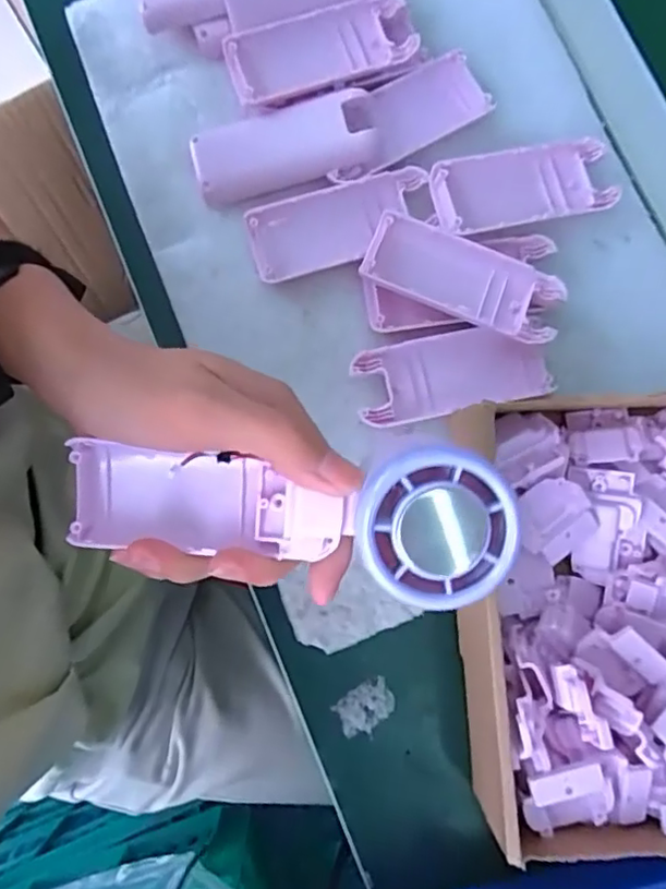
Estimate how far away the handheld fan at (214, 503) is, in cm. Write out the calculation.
Opposite edges: (71, 523), (519, 528)
Real span ≈ 16.4 cm
Span in the image = √((519 - 71)² + (528 - 523)²) = 448 px
Focal length ≈ 650 px
Distance = focal length · real span / span in the image = 650 · 16.4 / 448 = 23.8 cm
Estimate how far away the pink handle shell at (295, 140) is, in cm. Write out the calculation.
Opposite edges: (196, 175), (369, 122)
Real span ≈ 10.2 cm
Span in the image = √((369 - 196)² + (175 - 122)²) = 181 px
Distance = focal length · real span / span in the image = 650 · 10.2 / 181 = 36.6 cm
